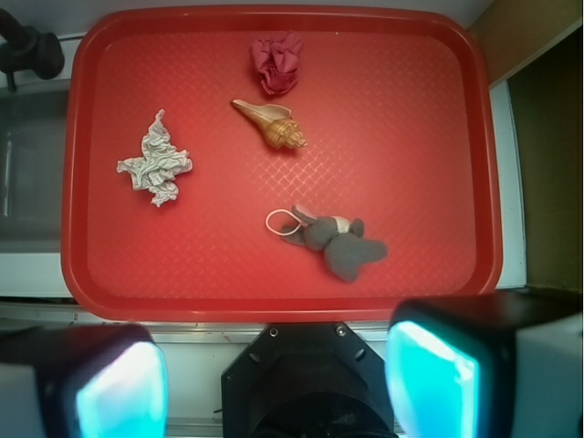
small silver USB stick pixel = not in view
tray pixel = (x=487, y=138)
white paper position in the image = (x=155, y=167)
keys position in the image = no keys visible
